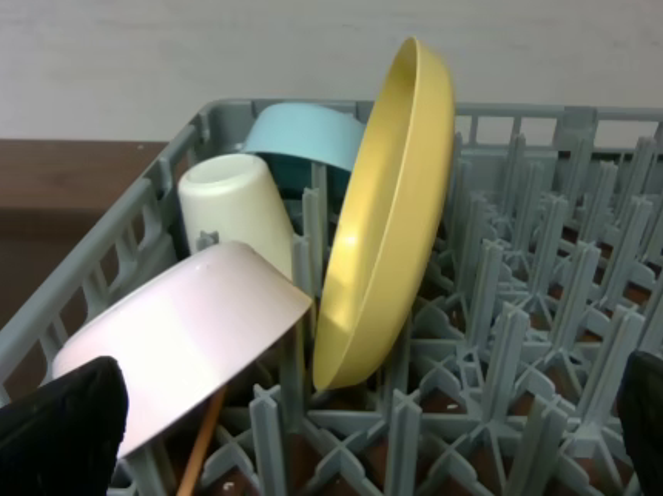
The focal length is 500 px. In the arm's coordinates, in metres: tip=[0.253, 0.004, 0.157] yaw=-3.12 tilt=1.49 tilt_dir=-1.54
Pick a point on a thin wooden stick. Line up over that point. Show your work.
Thin wooden stick: at (193, 467)
Where the gripper would land: below the image
Gap right in the image ≈ -0.081 m
Gap up in the image ≈ 0.081 m
Image right, in the arm's axes = (cos(yaw), sin(yaw)) = (cos(-3.12), sin(-3.12)) = (-1.000, -0.022)
Image up, in the arm's axes = (-sin(yaw), cos(yaw)) = (0.022, -1.000)
Move = gap right * image right + gap up * image up = -0.081 * (-1.000, -0.022) + 0.081 * (0.022, -1.000) = (0.083, -0.079) m
Goal = tip + move = (0.253, 0.004) + (0.083, -0.079) = (0.336, -0.075) m
Distance to move = sqrt(0.083^2 + (-0.079)^2) = 0.115 m
Lined up before moving (within 0.02 m)? 0.115 >= 0.02, so no
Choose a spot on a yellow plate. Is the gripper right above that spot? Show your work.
Yellow plate: at (400, 205)
Where the gripper would land: below the image
Gap right in the image ≈ 0.013 m
Gap up in the image ≈ 0.094 m
Image right, in the arm's axes = (cos(yaw), sin(yaw)) = (cos(-3.12), sin(-3.12)) = (-1.000, -0.022)
Image up, in the arm's axes = (-sin(yaw), cos(yaw)) = (0.022, -1.000)
Move = gap right * image right + gap up * image up = 0.013 * (-1.000, -0.022) + 0.094 * (0.022, -1.000) = (-0.011, -0.094) m
Goal = tip + move = (0.253, 0.004) + (-0.011, -0.094) = (0.242, -0.090) m
Distance to move = sqrt((-0.011)^2 + (-0.094)^2) = 0.095 m
Lined up (within 0.02 m)? 0.095 >= 0.02, so no
